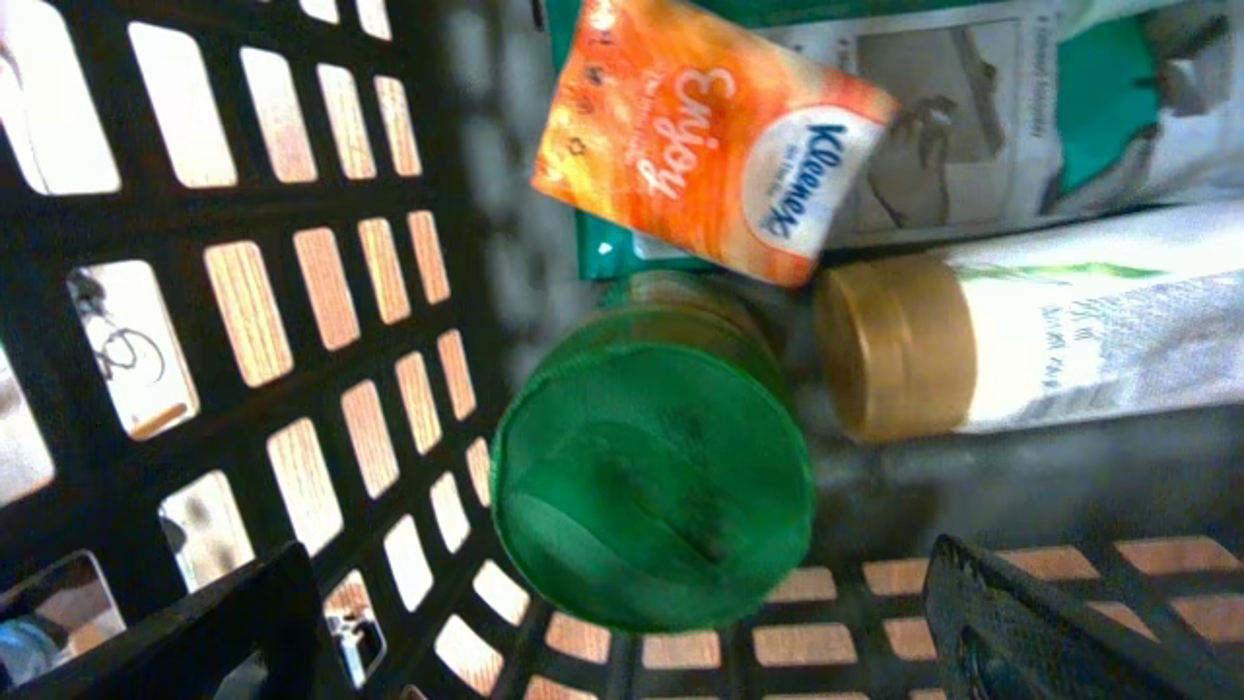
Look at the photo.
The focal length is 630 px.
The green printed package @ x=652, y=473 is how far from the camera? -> About 4.7 inches.
